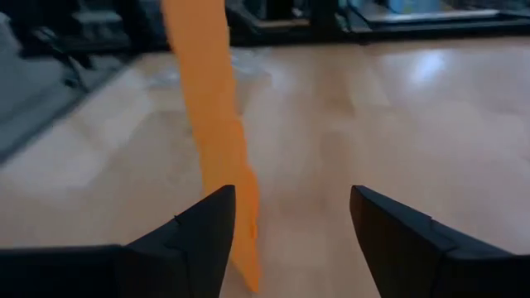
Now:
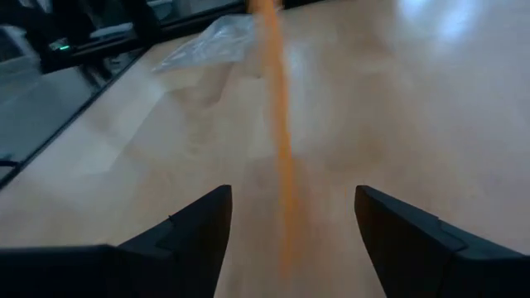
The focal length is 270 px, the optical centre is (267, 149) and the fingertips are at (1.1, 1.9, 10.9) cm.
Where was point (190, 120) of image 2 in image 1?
[174, 147]
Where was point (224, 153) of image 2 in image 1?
[200, 186]
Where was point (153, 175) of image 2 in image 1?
[136, 195]
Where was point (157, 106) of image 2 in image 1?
[145, 123]
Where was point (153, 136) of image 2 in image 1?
[137, 156]
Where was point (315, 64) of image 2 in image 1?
[287, 111]
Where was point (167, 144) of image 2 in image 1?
[150, 167]
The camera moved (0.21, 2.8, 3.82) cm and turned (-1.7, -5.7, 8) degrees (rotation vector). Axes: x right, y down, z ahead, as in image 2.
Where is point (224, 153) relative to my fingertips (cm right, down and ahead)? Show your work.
Same point in image 1: (200, 186)
Lens distortion: small
With the camera's turn undone = (200, 186) rotated by (1.7, 5.7, -8) degrees = (233, 184)
Disparity in y = 184 - 153 = 31 px
Pixels from centre = 184 - 149 = 35 px
Depth = (focal length * move down - pixels from centre * move ahead) / disparity = (270 * 2.8 - 35 * 3.82) / 31 = (756 - 133.7) / 31 = 622.3 / 31 = 20.1 cm
Right of the camera = (x - centre x) * depth / focal length = (224 - 267) * 20.1 / 270 = -3.2 cm
Down from the camera = (y - centre y) * depth / focal length = (153 - 149) * 20.1 / 270 = 0.3 cm
Offset = (right, down, depth) - fingertips = (-3.2, 0.3, 20.1) - (1.1, 1.9, 10.9) = (-4.3, -1.6, 9.2) cm
Between the fingers? no
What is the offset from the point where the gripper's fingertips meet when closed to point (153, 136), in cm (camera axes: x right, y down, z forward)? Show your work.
Same point in image 1: (137, 156)
Lens distortion: small
With the camera's turn undone = (137, 156) rotated by (1.7, 5.7, -8) degrees = (170, 163)
Disparity in y = 163 - 136 = 27 px
Pixels from centre = 163 - 149 = 14 px
Depth = (focal length * move down - pixels from centre * move ahead) / disparity = (270 * 2.8 - 14 * 3.82) / 27 = (756 - 53.48) / 27 = 702.52 / 27 = 26.0 cm
Right of the camera = (x - centre x) * depth / focal length = (153 - 267) * 26.0 / 270 = -11.0 cm
Down from the camera = (y - centre y) * depth / focal length = (136 - 149) * 26.0 / 270 = -1.3 cm
Offset = (right, down, depth) - fingertips = (-11.0, -1.3, 26.0) - (1.1, 1.9, 10.9) = (-12.1, -3.2, 15.1) cm
Between the fingers? no
